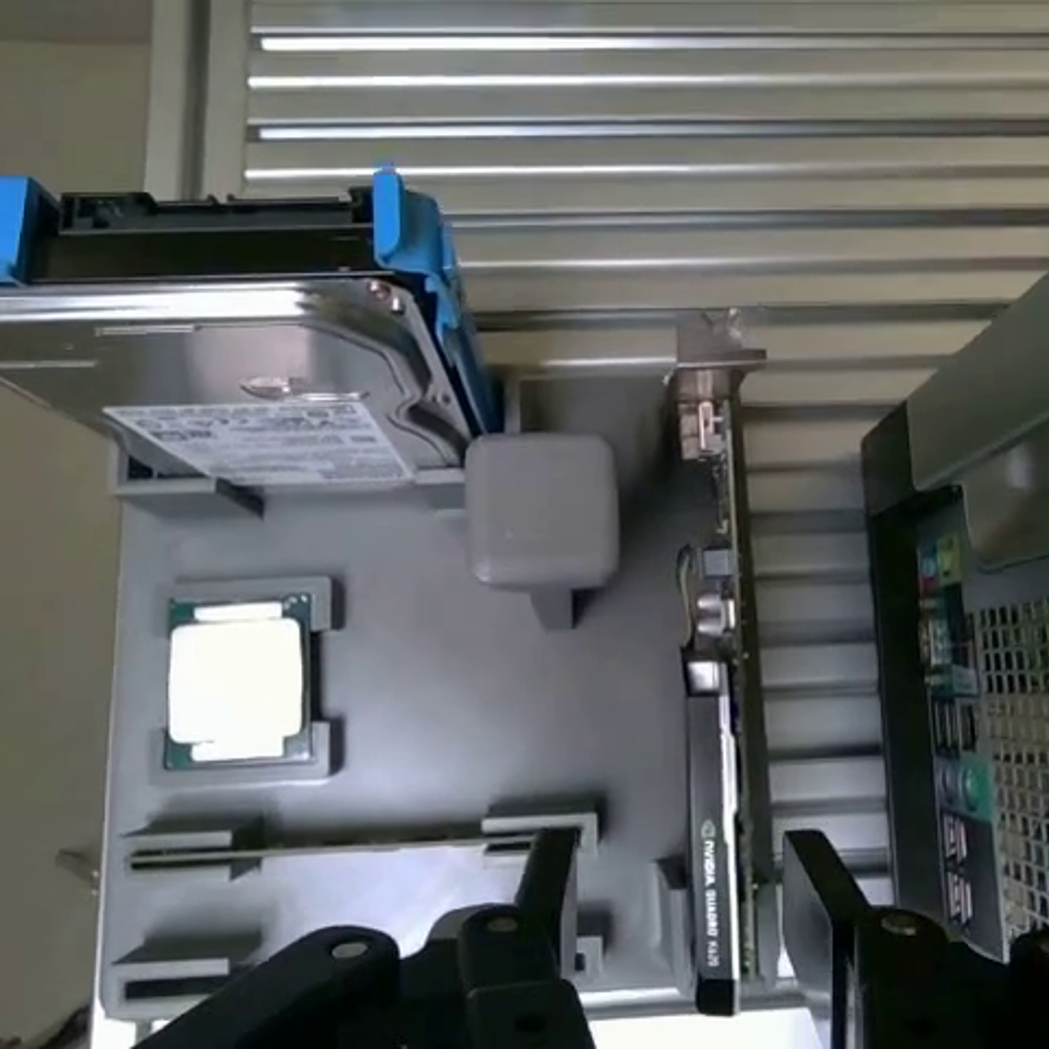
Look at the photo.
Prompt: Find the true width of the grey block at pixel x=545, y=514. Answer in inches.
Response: 1.1 inches, roughly.

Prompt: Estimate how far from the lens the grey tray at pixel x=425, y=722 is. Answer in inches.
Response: Around 11.3 inches.

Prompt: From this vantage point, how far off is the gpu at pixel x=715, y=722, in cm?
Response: About 21.8 centimetres from the camera.

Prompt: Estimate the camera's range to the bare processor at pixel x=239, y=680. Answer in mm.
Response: Somewhere near 272 millimetres.

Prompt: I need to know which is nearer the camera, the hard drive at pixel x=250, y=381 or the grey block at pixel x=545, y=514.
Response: Closer: the grey block

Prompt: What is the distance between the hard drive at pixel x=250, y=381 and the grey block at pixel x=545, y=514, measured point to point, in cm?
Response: Best guess: 8.2 centimetres.

